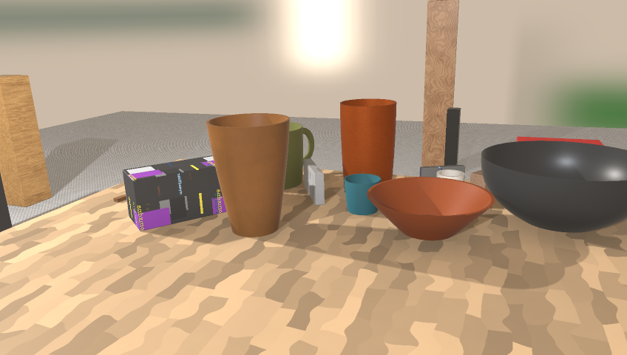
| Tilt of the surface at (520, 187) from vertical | 8° |
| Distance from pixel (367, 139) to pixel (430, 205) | 117mm |
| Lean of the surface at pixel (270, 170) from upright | 8° |
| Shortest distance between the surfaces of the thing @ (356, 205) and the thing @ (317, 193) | 30mm |
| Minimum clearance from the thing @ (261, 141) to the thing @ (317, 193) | 64mm |
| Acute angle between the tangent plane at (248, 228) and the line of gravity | 10° |
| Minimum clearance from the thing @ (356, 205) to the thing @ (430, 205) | 4mm |
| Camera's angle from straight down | 73° |
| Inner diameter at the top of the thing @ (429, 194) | 129mm |
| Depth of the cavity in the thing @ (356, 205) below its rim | 36mm |
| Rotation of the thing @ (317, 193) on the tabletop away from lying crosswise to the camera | 78° |
